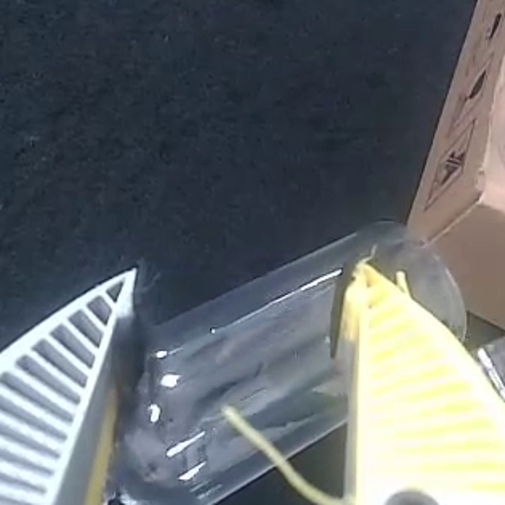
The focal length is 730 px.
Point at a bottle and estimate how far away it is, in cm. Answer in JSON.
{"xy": [249, 350], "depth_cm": 16.4}
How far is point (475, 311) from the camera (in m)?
0.229
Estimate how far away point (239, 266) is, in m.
0.215
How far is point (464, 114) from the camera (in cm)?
23.5
